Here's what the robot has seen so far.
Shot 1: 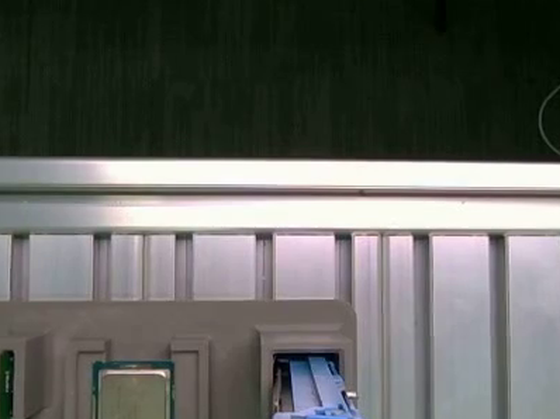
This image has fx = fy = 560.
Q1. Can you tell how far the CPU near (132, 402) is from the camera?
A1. 25.1cm

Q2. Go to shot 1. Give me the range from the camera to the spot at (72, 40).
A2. 110.4cm

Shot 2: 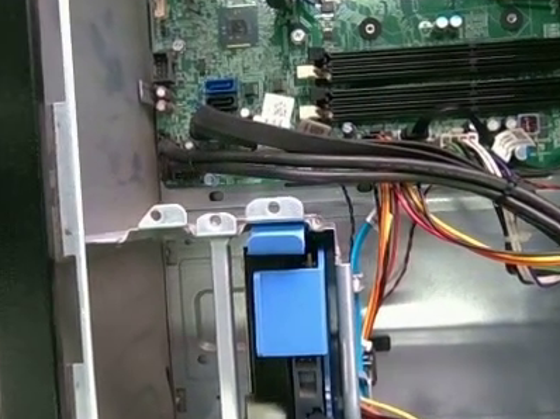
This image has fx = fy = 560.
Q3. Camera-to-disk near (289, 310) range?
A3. 16.7cm

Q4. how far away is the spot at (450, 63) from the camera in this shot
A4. 29.5cm

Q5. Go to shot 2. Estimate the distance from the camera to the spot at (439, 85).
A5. 29.5cm

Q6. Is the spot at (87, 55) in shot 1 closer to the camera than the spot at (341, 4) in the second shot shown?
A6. No

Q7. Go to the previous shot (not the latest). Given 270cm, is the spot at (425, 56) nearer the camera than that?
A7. Yes

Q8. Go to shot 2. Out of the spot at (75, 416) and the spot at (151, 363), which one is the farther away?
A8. The spot at (151, 363)

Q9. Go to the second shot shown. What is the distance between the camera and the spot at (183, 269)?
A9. 32.8cm

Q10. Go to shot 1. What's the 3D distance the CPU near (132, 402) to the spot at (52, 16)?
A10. 104.6cm

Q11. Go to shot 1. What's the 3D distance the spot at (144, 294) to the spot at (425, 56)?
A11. 100.7cm

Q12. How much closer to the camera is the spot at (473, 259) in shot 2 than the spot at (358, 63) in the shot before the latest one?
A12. 81.7cm

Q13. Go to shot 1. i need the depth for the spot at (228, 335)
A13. 26.7cm

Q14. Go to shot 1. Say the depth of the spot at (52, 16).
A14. 110.7cm

